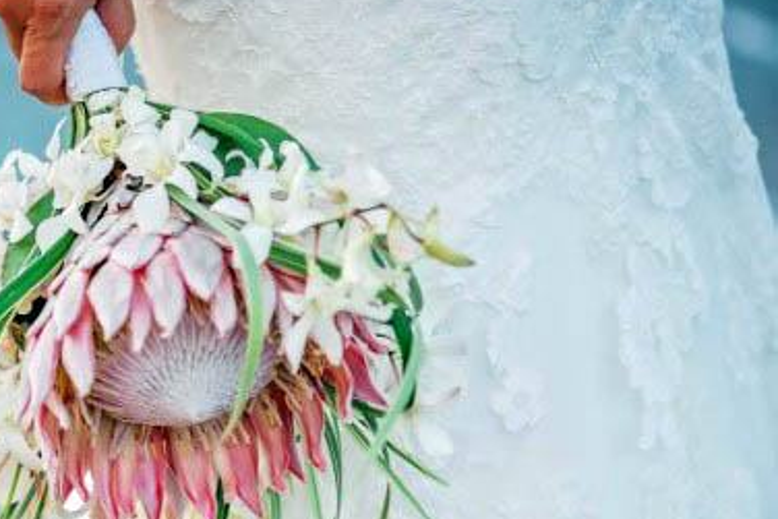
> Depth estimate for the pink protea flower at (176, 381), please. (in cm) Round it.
101 centimeters
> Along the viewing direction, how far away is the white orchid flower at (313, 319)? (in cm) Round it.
99 centimeters
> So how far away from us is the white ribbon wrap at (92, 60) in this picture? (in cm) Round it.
114 centimeters
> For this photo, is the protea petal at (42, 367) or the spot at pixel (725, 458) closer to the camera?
the protea petal at (42, 367)
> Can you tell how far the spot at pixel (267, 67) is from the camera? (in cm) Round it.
118 centimeters
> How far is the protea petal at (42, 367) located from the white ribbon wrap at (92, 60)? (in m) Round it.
0.21 meters
